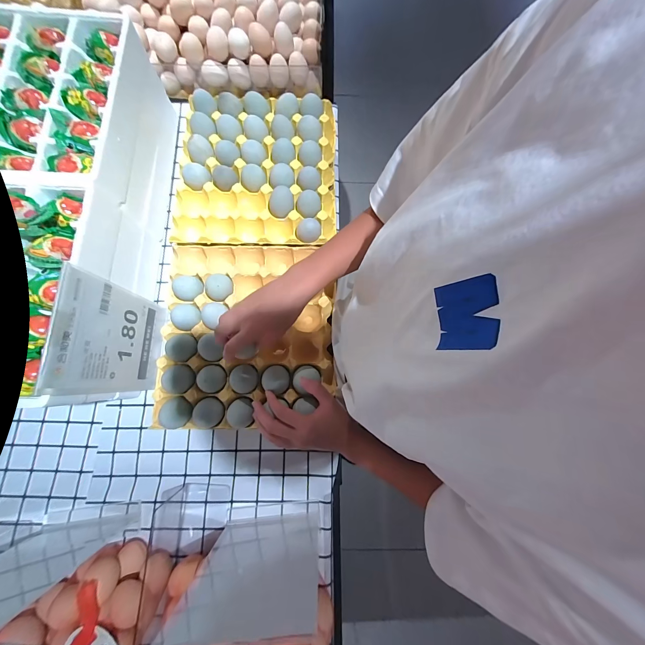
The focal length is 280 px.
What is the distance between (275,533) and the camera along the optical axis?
0.437 metres

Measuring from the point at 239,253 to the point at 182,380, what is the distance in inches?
8.78

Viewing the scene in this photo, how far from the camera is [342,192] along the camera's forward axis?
155.6 cm

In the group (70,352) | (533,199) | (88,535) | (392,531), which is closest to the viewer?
(533,199)

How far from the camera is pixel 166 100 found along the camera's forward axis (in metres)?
0.562

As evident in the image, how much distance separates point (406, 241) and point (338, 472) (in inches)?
15.78

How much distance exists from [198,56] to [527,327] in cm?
79.4

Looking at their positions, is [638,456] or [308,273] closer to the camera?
[638,456]

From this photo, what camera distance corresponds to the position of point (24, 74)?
41.9 centimetres

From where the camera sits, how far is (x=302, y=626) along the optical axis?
18.76 inches

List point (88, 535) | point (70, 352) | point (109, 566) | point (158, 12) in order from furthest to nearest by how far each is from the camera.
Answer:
1. point (158, 12)
2. point (88, 535)
3. point (109, 566)
4. point (70, 352)

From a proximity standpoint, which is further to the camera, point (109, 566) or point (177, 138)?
point (177, 138)

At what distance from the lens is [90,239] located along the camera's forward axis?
0.377 m

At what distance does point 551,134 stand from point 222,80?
2.304ft

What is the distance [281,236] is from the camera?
0.494 m

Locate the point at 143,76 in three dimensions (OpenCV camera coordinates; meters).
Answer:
(-0.316, -0.433, 0.490)

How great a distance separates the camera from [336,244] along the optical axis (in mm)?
374

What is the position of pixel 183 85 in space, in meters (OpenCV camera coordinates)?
(-0.304, -0.518, 0.610)

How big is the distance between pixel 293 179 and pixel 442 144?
0.298m

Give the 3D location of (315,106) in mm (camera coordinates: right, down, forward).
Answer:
(-13, -407, 523)

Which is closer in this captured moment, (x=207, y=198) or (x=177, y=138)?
(x=207, y=198)

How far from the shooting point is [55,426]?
1.568 feet

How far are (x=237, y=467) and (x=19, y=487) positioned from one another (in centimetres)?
35.4
